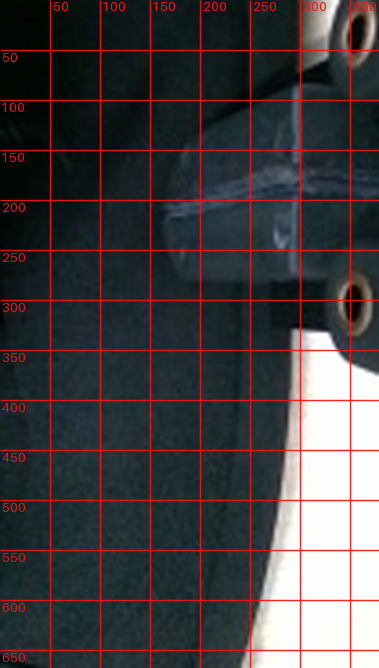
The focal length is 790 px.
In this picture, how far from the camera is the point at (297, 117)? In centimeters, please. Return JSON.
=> {"estimate_cm": 7.3}
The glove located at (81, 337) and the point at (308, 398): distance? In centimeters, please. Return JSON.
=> {"estimate_cm": 3.4}
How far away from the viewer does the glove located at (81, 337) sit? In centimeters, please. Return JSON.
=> {"estimate_cm": 11.5}
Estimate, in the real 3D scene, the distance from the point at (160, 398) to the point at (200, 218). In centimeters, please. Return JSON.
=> {"estimate_cm": 2.9}
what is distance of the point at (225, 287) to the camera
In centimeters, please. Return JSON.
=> {"estimate_cm": 10.8}
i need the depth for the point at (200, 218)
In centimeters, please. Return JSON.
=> {"estimate_cm": 9.5}
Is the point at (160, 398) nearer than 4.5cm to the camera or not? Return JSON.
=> {"estimate": false}
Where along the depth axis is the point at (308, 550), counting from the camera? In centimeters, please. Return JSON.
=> {"estimate_cm": 11.0}
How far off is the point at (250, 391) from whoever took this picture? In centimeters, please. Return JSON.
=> {"estimate_cm": 10.8}
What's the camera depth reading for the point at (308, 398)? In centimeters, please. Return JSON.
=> {"estimate_cm": 10.7}
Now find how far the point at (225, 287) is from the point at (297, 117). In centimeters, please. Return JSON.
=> {"estimate_cm": 3.9}
